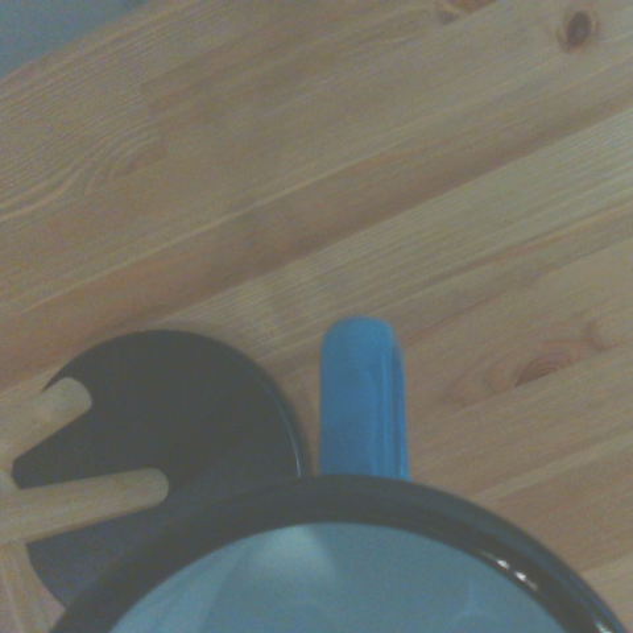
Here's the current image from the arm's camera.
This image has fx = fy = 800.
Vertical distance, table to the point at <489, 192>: 0.0 in
